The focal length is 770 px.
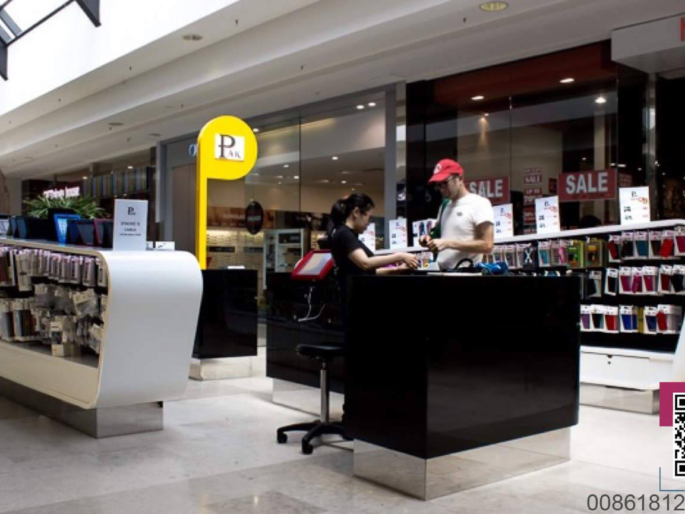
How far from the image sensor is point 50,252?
17.2 feet

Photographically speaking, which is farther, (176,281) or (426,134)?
(426,134)

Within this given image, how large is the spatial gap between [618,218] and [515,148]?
1557 millimetres

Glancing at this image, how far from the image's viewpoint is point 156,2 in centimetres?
941

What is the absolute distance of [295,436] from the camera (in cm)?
489

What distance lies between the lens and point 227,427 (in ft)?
16.8

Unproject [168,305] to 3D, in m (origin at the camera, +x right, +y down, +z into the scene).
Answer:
(-1.04, 0.29, 4.59)

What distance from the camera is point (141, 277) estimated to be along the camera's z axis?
445 cm

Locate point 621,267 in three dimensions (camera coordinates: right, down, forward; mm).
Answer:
(2153, 83, 6122)

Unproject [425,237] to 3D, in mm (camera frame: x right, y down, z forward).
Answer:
(527, -125, 4958)

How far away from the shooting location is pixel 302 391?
5.73 m

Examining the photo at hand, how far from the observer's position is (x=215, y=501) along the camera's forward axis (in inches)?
138

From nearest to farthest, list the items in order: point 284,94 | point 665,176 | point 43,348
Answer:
point 43,348 < point 665,176 < point 284,94

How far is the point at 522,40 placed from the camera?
26.8 feet

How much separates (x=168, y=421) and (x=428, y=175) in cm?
554

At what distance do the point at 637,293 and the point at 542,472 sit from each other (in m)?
2.29

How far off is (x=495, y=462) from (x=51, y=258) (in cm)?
320

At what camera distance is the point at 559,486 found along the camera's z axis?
3870 mm

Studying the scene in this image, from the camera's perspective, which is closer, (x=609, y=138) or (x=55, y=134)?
(x=609, y=138)

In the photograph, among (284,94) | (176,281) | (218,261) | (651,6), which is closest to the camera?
(176,281)

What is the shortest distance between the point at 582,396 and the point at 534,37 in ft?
12.7

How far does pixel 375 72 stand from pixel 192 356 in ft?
14.1

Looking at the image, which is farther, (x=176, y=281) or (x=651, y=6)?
(x=651, y=6)
